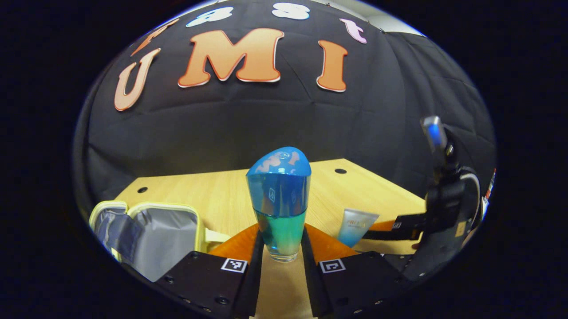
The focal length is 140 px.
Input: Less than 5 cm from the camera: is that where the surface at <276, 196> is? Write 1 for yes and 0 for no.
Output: 0
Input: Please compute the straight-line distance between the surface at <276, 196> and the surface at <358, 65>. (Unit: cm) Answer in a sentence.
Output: The Euclidean distance from the surface at <276, 196> to the surface at <358, 65> measures 80.4 cm.
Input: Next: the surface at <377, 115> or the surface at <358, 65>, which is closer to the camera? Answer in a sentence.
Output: Between the surface at <377, 115> and the surface at <358, 65>, the lens is nearest to the surface at <358, 65>.
